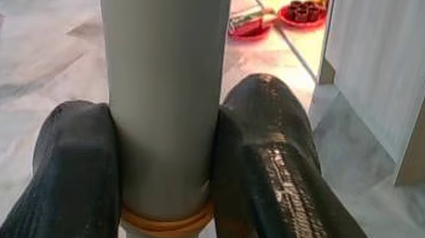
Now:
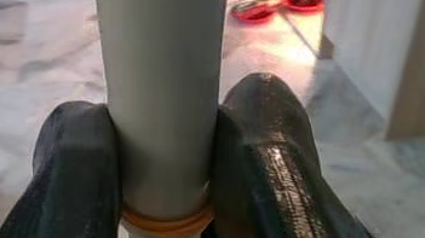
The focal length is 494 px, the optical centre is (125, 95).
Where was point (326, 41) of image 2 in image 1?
[327, 64]
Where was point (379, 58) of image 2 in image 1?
[390, 95]
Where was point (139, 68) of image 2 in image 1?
moved
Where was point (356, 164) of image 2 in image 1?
[364, 216]
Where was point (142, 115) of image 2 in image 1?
moved
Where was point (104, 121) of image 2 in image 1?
on the gripper
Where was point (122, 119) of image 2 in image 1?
on the gripper
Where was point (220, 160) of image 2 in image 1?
on the gripper
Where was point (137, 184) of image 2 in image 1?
on the gripper
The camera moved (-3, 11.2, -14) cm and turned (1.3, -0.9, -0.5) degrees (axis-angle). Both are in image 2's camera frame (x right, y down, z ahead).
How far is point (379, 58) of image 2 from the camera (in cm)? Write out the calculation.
Same point in image 1: (390, 95)
Lens distortion: small
Corrected for the turn = (390, 95) rotated by (-1.3, 0.9, 0.5) degrees = (400, 109)
Parallax in y = 109 - 58 = 51 px
Pixels from centre = 109 - 95 = 14 px
Depth = (focal length · move down - pixels from centre · move ahead) / parallax = (494 · 11.2 - 14 · (-14)) / 51 = (5532.8 - (-196)) / 51 = 5728.8 / 51 = 112.3 cm
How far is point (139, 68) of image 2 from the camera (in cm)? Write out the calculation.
Same point in image 1: it moved, so can't triangulate
Depth ≈ 8.0 cm
